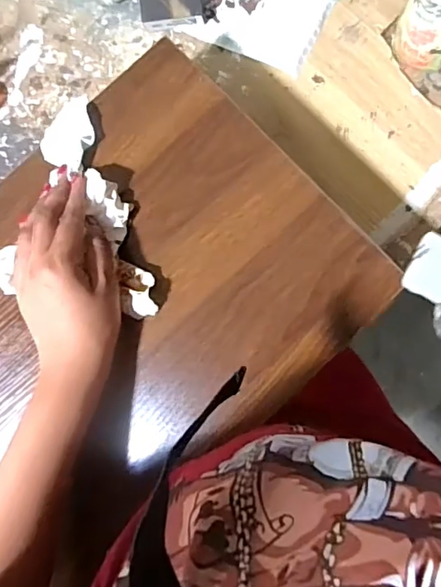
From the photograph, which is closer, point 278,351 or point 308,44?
point 278,351

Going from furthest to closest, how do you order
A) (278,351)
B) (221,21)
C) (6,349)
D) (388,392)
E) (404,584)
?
(388,392) → (221,21) → (6,349) → (278,351) → (404,584)

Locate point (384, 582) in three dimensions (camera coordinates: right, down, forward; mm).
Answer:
(61, 104, 200)

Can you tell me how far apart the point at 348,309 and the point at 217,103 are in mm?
219

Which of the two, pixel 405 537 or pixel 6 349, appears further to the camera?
pixel 6 349

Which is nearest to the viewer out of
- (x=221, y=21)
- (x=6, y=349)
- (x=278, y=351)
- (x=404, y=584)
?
(x=404, y=584)

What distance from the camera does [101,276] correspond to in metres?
0.420

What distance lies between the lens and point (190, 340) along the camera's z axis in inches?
17.33

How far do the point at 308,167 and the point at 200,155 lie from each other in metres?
0.128

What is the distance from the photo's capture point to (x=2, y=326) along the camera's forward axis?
47.5 centimetres

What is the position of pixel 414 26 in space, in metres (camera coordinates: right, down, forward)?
(0.185, -0.255, 0.428)

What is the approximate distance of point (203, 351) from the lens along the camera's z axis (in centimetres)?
43.7

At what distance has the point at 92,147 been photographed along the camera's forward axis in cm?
46.1

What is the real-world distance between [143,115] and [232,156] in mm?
95

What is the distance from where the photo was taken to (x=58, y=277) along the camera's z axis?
15.53 inches

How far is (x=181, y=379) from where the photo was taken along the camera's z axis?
438mm

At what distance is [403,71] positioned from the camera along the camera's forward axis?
1.621 ft

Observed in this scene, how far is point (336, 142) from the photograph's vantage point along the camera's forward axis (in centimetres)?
50.6

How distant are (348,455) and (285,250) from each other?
0.182 metres

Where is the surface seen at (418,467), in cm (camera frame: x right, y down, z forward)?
(10.1, 8.6, 26.4)

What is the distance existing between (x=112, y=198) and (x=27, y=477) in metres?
0.217

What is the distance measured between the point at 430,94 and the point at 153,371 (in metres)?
0.396

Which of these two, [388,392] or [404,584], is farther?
[388,392]
